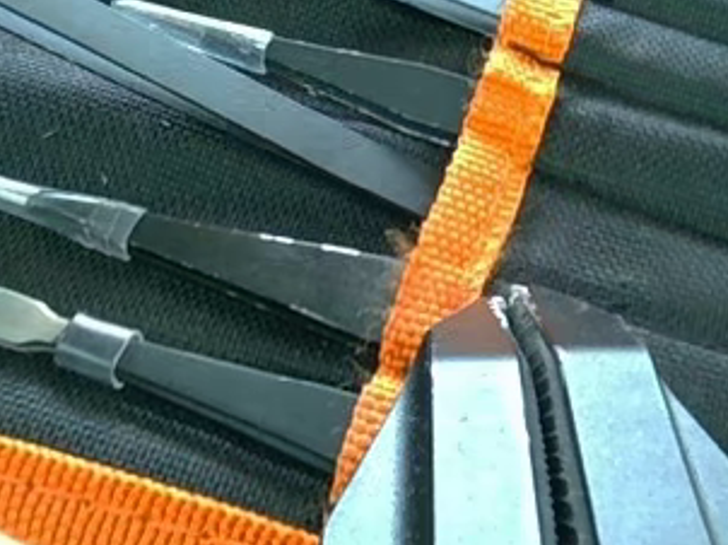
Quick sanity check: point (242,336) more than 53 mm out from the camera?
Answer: Yes.
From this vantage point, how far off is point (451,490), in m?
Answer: 0.065
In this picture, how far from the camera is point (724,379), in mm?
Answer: 105
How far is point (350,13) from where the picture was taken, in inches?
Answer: 5.2
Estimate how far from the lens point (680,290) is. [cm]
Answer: 11.1
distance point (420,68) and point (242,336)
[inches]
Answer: 1.7
